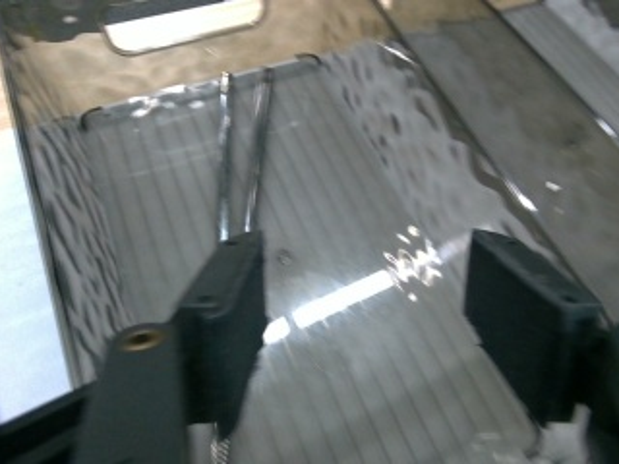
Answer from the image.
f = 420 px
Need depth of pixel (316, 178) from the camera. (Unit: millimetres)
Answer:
232 millimetres
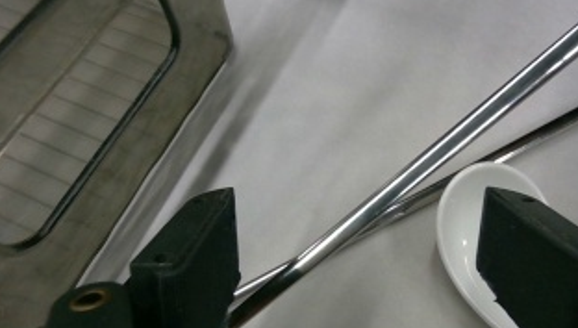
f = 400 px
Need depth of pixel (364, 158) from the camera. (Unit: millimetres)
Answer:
159 millimetres
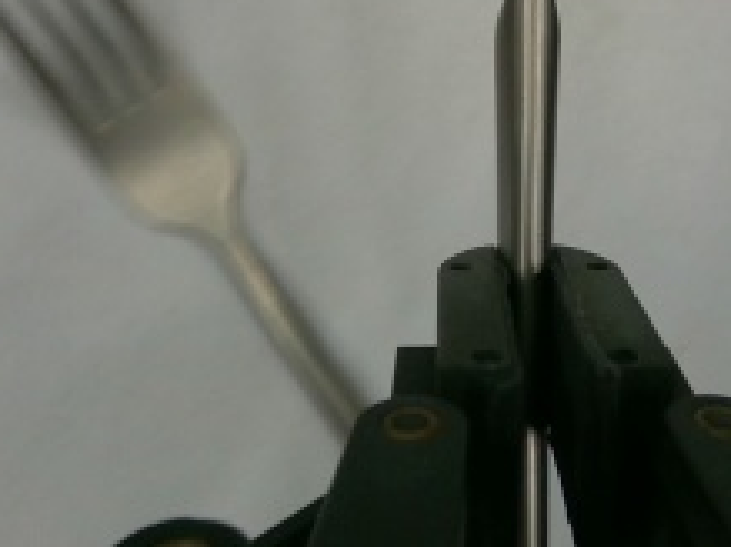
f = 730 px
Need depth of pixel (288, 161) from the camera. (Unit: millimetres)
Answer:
145 millimetres
